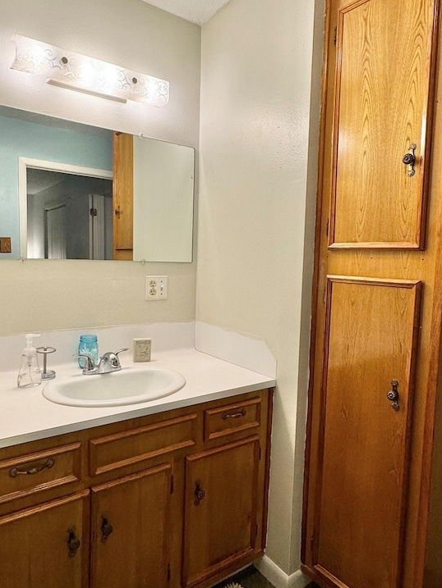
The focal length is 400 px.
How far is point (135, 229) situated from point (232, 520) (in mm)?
1268

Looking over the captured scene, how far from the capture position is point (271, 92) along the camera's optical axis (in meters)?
1.58

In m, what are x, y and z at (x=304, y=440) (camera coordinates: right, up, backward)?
(0.32, -0.57, -1.57)

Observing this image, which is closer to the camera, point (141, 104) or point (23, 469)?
point (23, 469)

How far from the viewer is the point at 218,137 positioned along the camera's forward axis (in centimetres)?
186

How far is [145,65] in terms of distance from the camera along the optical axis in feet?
5.81

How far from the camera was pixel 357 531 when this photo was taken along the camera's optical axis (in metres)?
1.39

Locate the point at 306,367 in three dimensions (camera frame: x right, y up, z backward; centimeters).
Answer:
(33, -28, -155)

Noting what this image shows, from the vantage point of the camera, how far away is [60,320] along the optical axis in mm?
1634

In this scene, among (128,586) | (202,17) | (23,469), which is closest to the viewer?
(23,469)

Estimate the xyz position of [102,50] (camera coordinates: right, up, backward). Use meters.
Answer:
(-0.50, 1.02, -1.64)

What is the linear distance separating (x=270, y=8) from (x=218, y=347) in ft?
4.72

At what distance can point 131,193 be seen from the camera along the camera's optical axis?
1.78 m

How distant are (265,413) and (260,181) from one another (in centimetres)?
94

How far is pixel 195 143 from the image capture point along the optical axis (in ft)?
6.51

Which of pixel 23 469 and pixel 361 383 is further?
pixel 361 383

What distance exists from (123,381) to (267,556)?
0.93 meters

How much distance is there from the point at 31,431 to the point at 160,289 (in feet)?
3.16

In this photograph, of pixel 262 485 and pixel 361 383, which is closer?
pixel 361 383

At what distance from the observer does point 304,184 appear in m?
1.47

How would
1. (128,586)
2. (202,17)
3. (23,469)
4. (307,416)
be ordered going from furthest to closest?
(202,17) → (307,416) → (128,586) → (23,469)

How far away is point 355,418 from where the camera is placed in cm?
139

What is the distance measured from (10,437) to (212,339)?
1.06 meters
